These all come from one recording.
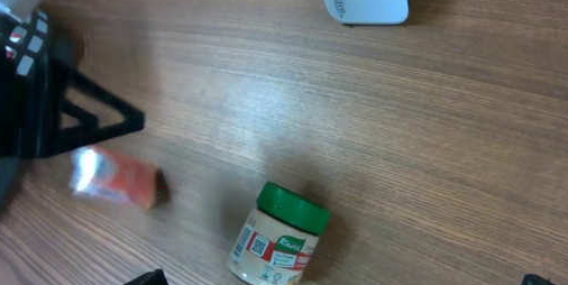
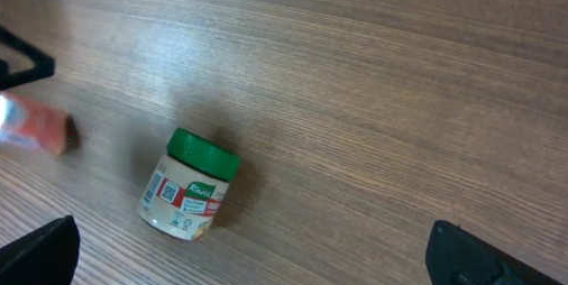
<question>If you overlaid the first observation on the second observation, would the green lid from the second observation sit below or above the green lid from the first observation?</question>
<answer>Above.</answer>
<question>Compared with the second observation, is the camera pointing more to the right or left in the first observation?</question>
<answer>Left.</answer>
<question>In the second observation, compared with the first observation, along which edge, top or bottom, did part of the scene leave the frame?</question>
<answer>Top.</answer>
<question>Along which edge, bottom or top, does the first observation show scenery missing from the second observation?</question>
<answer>Top.</answer>
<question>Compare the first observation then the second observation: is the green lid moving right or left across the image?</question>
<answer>Left.</answer>
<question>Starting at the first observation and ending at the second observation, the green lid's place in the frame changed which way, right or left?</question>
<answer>Left.</answer>
